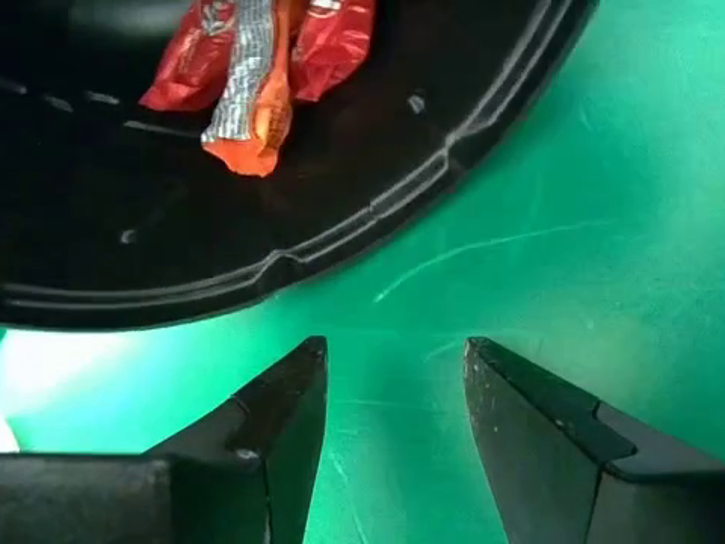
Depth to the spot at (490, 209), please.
128 mm
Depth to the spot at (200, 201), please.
153 mm
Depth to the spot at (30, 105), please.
148 mm
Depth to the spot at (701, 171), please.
108 mm
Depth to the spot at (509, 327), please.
115 mm
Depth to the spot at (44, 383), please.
194 mm
